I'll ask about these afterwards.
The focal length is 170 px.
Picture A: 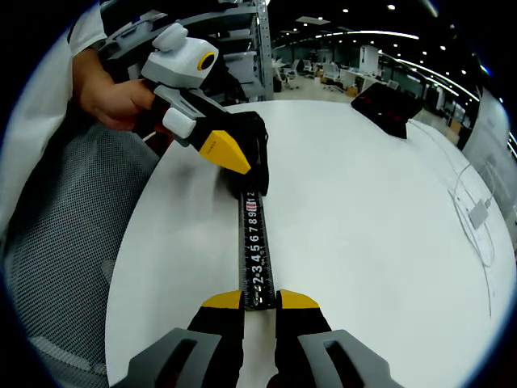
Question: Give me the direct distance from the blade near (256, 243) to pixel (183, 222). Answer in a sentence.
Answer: Pixel (183, 222) lies at a distance from the blade near (256, 243) of about 9.2 centimetres.

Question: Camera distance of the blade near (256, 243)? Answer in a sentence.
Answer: The blade near (256, 243) has a depth from the camera of 13.9 centimetres.

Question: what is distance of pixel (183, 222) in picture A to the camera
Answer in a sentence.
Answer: The distance from the camera to pixel (183, 222) in picture A is 17.7 centimetres.

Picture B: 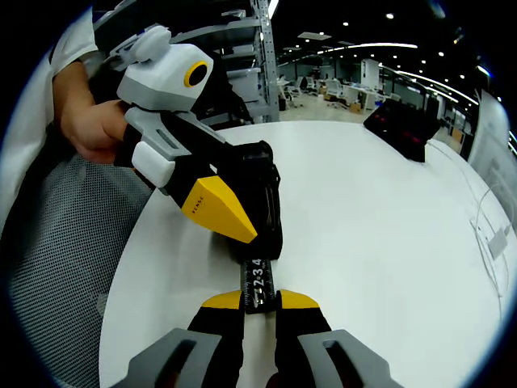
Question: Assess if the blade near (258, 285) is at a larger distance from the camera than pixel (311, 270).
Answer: No.

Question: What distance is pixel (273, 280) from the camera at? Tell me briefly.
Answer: Pixel (273, 280) is at a depth of 13.3 centimetres.

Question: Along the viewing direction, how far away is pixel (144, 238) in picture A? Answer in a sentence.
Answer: Pixel (144, 238) in picture A has a depth from the camera of 16.6 centimetres.

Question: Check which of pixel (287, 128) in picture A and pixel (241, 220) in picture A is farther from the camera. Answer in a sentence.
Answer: Between pixel (287, 128) in picture A and pixel (241, 220) in picture A, the object deeper in the scene is pixel (287, 128) in picture A.

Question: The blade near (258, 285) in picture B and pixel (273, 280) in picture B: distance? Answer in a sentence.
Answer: The distance of the blade near (258, 285) in picture B from pixel (273, 280) in picture B is about 2.3 centimetres.

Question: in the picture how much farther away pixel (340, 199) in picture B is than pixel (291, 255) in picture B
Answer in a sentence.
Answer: From the viewpoint, pixel (340, 199) in picture B is farther than pixel (291, 255) in picture B by approximately 4.3 centimetres.

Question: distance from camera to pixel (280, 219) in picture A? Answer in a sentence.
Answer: From the lens, pixel (280, 219) in picture A is about 17.2 centimetres away.

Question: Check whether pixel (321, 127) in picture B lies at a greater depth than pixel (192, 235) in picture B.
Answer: Yes.

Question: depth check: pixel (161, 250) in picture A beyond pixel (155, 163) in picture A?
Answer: No.

